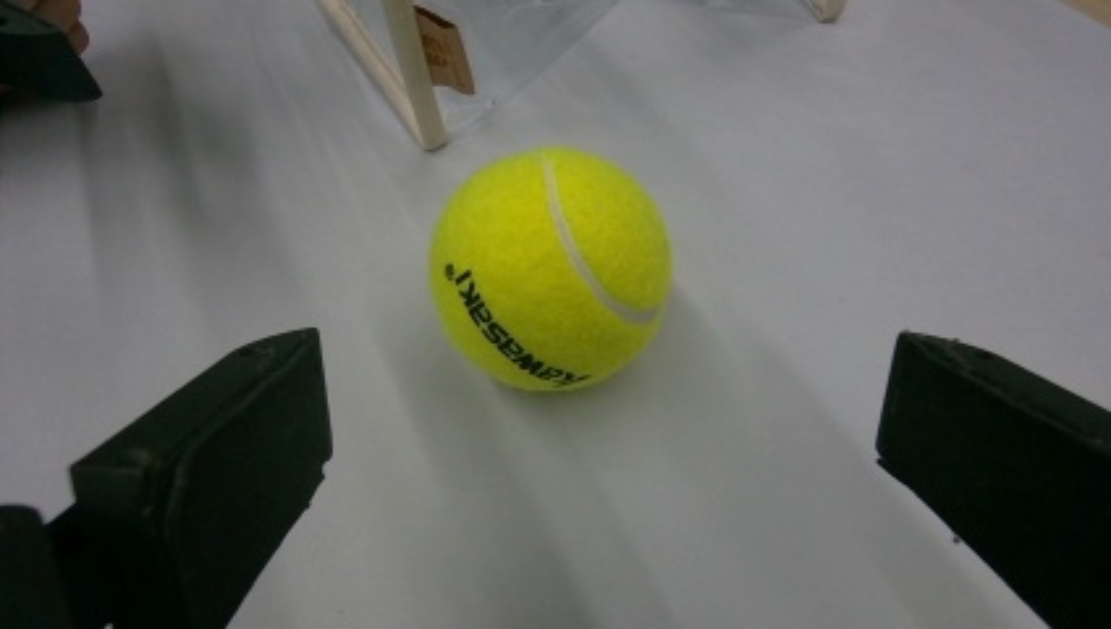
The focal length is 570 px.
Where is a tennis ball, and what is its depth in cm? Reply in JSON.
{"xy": [548, 258], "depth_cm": 12.9}
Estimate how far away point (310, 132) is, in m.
0.242
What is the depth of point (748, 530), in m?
0.157
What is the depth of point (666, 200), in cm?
22.2
